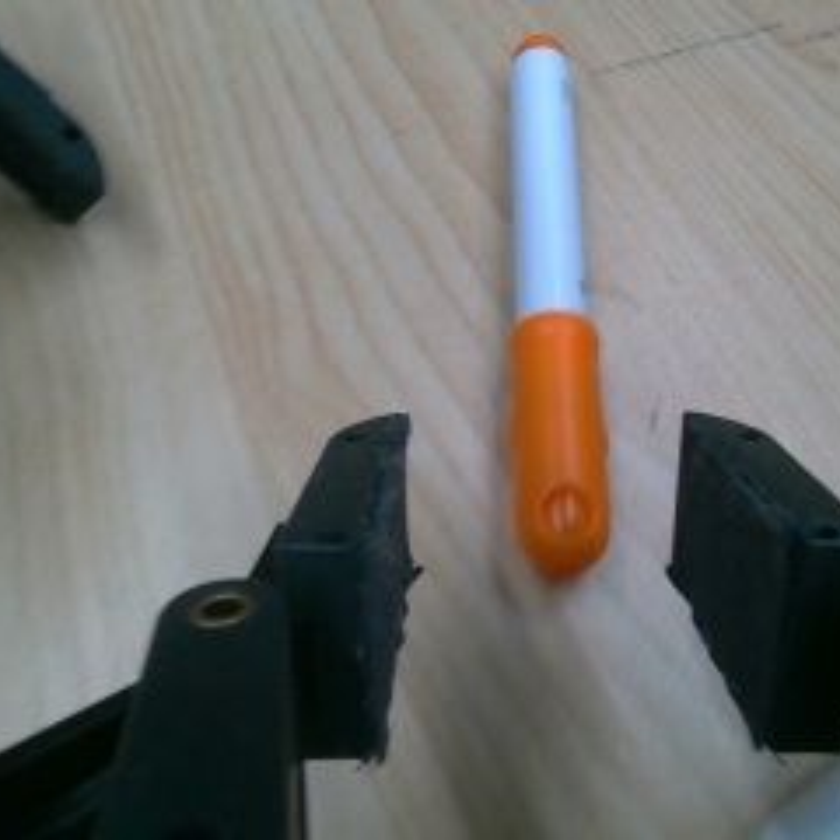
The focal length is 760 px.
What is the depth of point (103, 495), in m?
0.134
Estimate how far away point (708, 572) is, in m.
0.088
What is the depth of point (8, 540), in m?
0.129
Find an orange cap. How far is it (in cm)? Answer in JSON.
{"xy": [561, 505], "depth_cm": 12.9}
